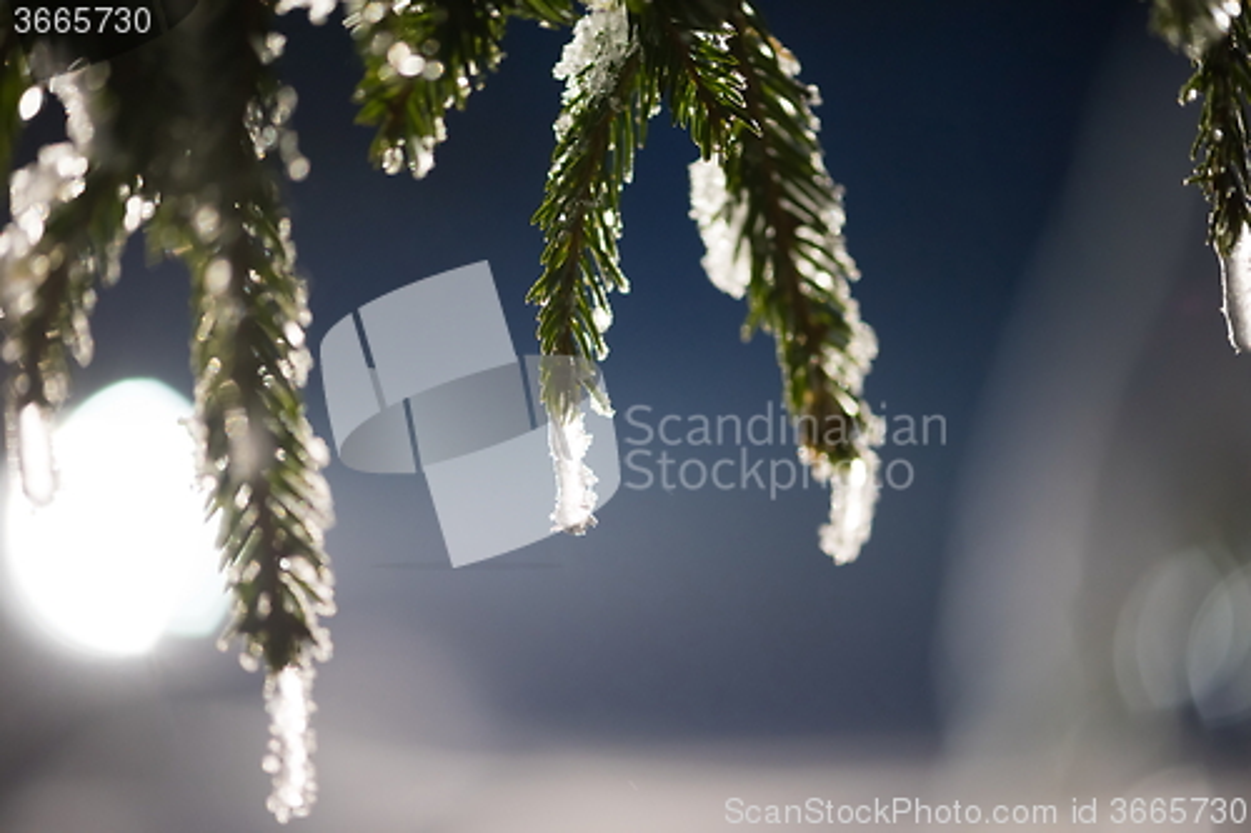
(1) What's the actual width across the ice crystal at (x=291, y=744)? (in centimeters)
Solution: 1.0cm.
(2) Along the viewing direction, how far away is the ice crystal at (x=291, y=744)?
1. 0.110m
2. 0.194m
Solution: 2.
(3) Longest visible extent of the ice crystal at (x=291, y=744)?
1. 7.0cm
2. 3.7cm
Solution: 2.
